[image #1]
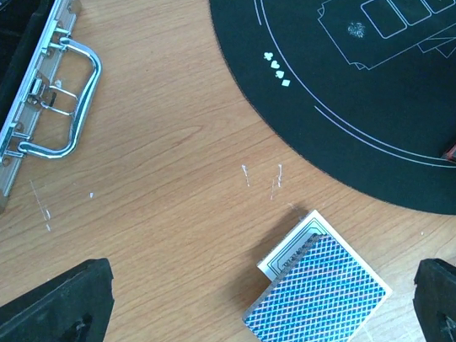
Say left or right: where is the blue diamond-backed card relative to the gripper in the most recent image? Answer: right
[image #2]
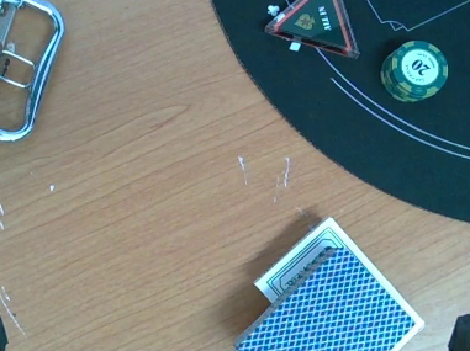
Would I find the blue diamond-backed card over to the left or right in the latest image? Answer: right
